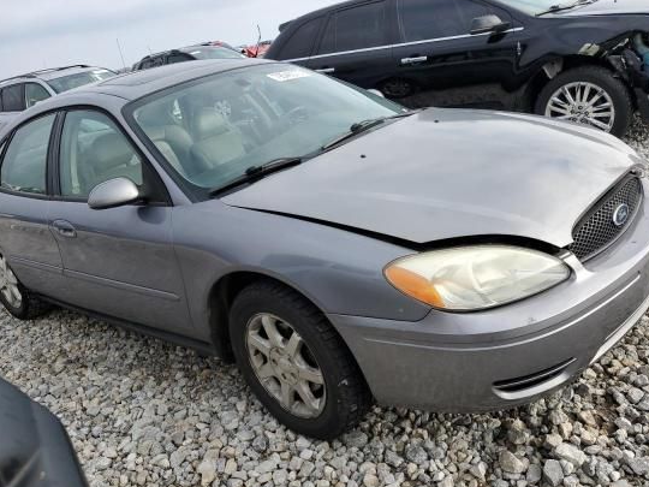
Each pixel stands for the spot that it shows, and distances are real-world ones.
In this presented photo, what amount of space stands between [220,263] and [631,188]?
5.57 feet

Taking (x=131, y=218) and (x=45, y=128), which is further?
(x=45, y=128)

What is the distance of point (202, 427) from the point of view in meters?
2.69

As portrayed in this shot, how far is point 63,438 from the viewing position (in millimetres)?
1100

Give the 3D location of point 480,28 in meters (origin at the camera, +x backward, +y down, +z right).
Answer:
(-5.20, -1.87, 1.35)

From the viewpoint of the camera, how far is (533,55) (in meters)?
5.17

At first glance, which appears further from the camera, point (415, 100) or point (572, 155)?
point (415, 100)

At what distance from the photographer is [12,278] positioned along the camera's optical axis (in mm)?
4089

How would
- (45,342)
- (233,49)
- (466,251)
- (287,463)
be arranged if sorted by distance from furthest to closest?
1. (233,49)
2. (45,342)
3. (287,463)
4. (466,251)

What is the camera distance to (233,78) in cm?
318

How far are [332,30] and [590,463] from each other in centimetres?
538

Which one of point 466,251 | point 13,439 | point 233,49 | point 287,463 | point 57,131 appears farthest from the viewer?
point 233,49

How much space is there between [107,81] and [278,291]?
1.99 m

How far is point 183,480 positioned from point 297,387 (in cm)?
62

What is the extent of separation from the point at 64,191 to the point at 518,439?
254cm

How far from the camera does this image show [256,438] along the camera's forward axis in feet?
8.30

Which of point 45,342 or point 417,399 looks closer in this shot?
point 417,399

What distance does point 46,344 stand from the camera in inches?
153

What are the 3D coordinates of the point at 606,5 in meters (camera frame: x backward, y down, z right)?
(-5.32, -2.11, 2.50)

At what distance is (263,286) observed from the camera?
89.2 inches

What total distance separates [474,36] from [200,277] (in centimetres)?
409

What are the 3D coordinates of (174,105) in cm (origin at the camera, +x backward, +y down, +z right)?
(-289, -67, -73)

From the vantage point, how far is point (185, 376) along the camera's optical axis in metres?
3.11
